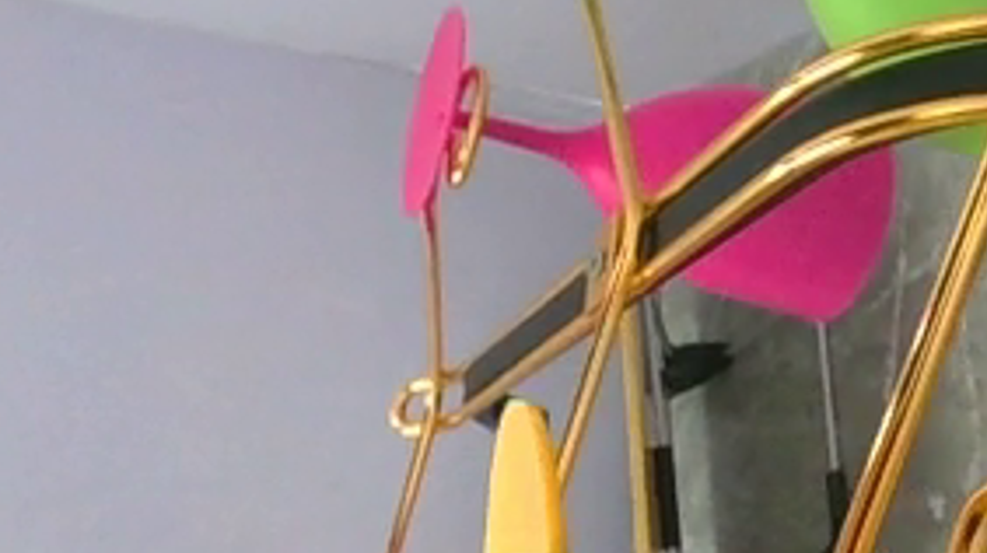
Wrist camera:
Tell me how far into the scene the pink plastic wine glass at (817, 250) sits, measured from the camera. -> about 50.3 centimeters
